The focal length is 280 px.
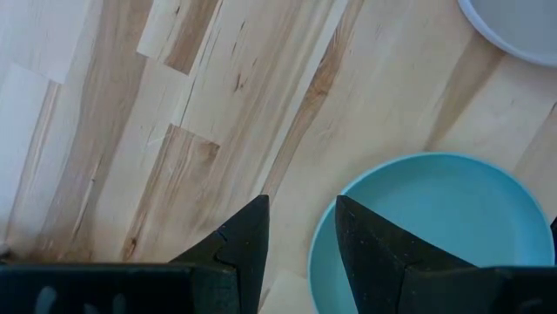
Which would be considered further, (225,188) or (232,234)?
(225,188)

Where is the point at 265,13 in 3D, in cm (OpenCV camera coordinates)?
(-1.1, -10.9, 21.1)

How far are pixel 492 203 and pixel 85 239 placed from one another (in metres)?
0.340

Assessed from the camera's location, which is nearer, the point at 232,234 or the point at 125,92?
the point at 232,234

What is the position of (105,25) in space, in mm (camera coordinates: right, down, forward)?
(-134, -102, 213)

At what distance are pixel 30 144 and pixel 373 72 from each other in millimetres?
283

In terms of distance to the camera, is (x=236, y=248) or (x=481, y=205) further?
(x=481, y=205)

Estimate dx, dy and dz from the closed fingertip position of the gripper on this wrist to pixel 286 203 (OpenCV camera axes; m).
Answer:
(-0.005, 0.017, 0.124)

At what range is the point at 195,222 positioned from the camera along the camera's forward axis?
23.7 cm

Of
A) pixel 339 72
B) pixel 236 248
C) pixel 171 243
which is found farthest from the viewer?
pixel 171 243

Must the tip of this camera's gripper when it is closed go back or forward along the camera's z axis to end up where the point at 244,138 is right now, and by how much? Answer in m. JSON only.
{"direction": "forward", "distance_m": 0.116}

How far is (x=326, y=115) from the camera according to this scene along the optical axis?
0.222m

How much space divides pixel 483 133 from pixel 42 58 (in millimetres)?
352

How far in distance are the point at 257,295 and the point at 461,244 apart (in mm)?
223

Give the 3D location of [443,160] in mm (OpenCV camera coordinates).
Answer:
(126, 1, 216)

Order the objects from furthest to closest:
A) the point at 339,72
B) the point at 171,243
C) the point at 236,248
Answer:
the point at 171,243, the point at 339,72, the point at 236,248

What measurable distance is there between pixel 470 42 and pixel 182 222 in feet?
0.882

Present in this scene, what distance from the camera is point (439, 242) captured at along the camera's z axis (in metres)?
0.235

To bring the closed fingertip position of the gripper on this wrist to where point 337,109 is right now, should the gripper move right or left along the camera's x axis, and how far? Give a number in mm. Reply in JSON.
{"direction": "right", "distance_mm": 34}

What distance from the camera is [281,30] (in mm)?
212

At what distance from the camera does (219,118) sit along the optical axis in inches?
8.79

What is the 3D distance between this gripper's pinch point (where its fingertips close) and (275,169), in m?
0.121

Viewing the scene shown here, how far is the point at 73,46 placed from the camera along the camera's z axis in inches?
8.51

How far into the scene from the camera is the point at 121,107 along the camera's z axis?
8.78 inches

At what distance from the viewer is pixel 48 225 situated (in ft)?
0.785

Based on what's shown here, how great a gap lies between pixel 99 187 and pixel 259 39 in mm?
178

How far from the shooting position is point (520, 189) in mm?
210
